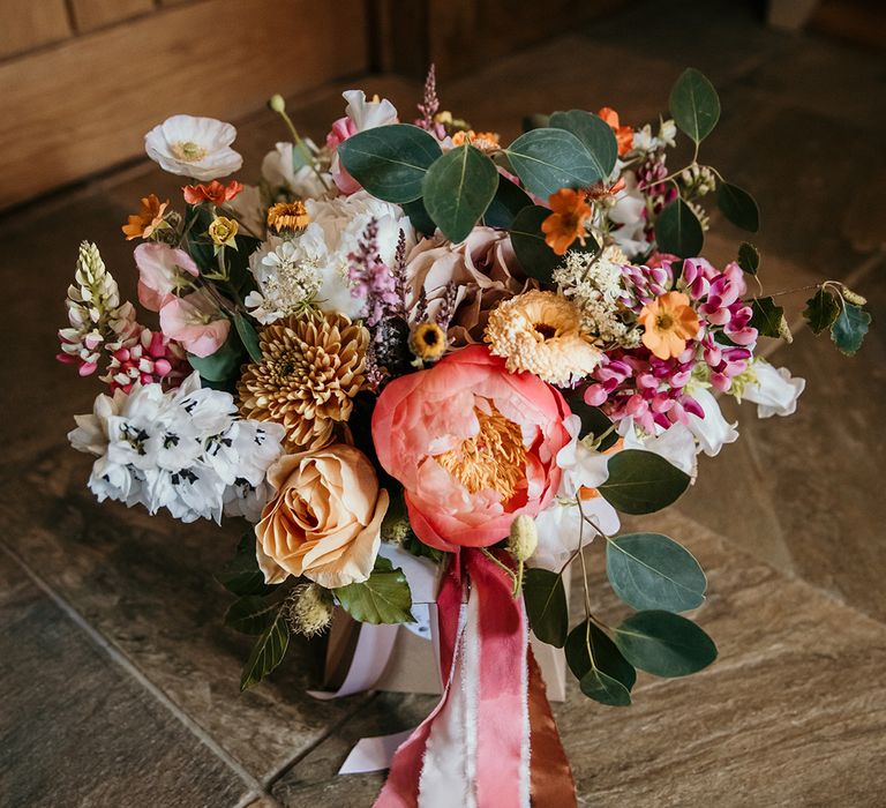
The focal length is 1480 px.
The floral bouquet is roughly 15.5 inches across.
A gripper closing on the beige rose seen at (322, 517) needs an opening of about 3.0 inches.
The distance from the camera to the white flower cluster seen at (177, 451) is 31.0 inches.
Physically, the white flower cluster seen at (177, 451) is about 4.2 inches in length.
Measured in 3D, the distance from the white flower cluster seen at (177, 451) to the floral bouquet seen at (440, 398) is 5.7 inches.
